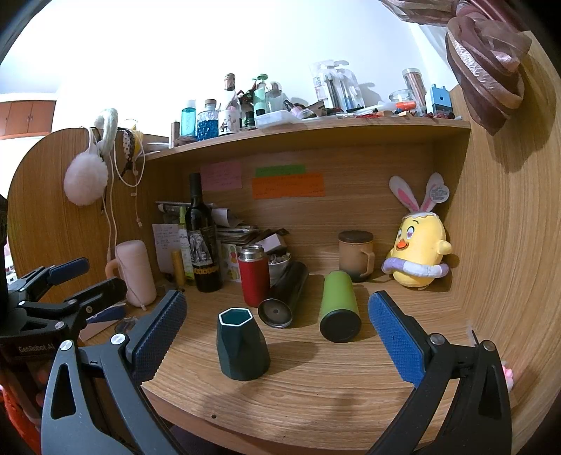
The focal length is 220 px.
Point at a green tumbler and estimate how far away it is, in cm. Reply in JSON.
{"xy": [339, 320], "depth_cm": 29.7}
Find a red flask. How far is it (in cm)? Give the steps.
Position in the image: (252, 259)
Endpoints: (240, 277), (268, 273)
Size in the image = √((268 - 240)² + (277 - 273)²) = 28 px
Physical size ≈ 5.7 cm
Depth = focal length · physical size / size in the image = 220 · 5.7 / 28 = 44.8 cm
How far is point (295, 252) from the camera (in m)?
0.631
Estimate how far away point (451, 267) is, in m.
0.374
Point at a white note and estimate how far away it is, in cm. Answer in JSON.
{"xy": [166, 236], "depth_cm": 55.4}
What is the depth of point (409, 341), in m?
0.066
